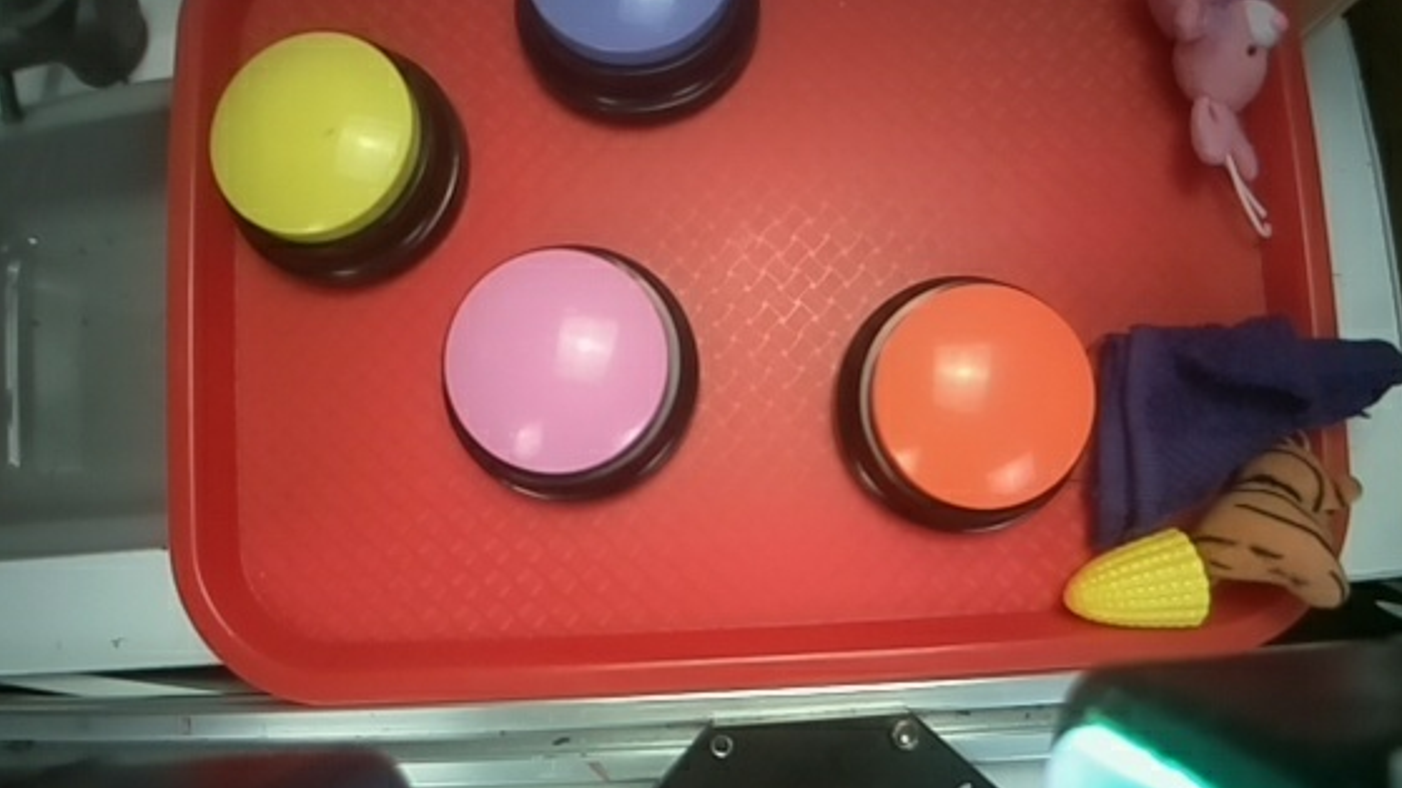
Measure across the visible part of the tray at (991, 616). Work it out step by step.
Physical size ≈ 41.5 cm
Opposite edges: (171, 296), (1330, 296)
Size in pixels = 1330 − 171 = 1159 px
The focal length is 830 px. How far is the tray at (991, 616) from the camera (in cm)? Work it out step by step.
Distance = focal length × physical size ÷ size in pixels = 830 × 41.5 ÷ 1159 = 29.7 cm
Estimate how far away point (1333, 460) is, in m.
0.28
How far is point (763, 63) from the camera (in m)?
0.30
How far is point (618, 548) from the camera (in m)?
0.29
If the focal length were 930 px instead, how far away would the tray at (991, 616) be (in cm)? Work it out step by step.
Distance = focal length × physical size ÷ size in pixels = 930 × 41.5 ÷ 1159 = 33.3 cm
